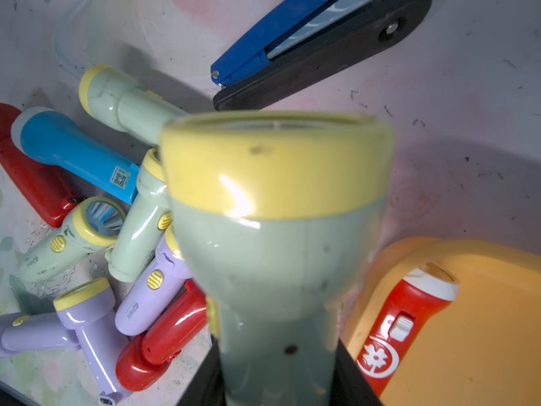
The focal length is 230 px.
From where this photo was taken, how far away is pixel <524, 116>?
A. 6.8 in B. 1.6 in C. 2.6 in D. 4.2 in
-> A.
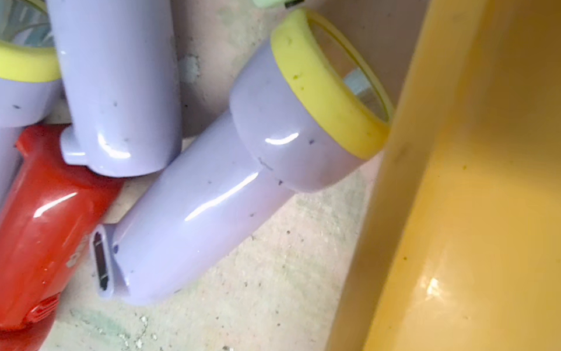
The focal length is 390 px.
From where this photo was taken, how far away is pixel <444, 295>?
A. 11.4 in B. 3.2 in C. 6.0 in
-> C.
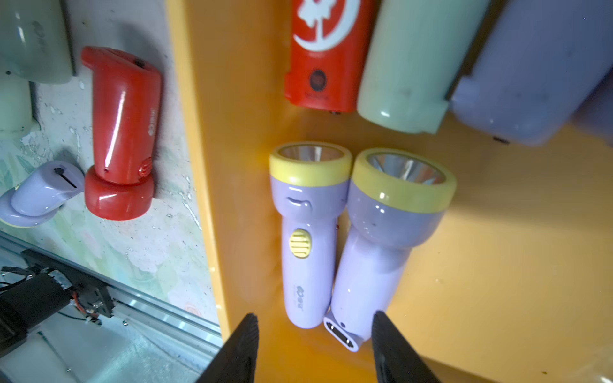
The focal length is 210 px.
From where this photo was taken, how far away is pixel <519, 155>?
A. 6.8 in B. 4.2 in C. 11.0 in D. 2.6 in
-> B.
